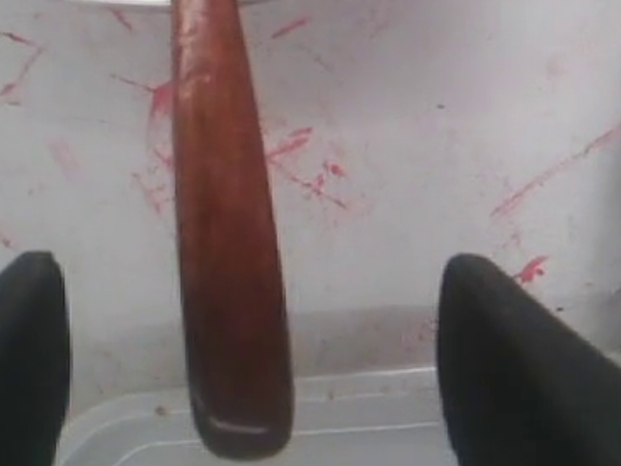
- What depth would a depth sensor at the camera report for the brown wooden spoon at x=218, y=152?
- About 11.4 cm.
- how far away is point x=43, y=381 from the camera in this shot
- About 11.2 cm.
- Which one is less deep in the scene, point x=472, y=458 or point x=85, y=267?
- Point x=472, y=458.
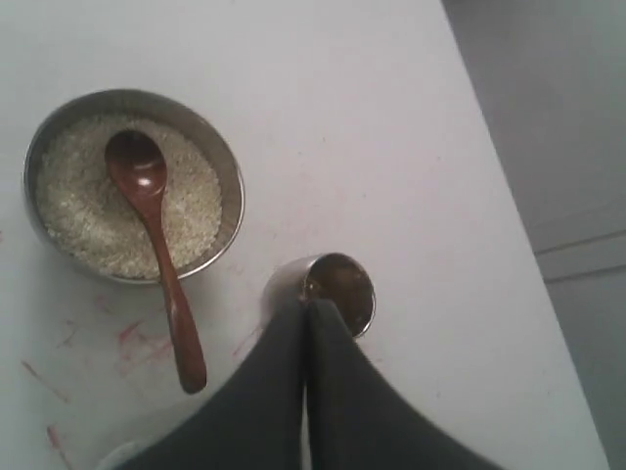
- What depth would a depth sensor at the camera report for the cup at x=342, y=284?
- About 40.6 cm.
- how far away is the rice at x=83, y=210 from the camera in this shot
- About 31.8 cm.
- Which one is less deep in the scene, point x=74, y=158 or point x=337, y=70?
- Point x=74, y=158.
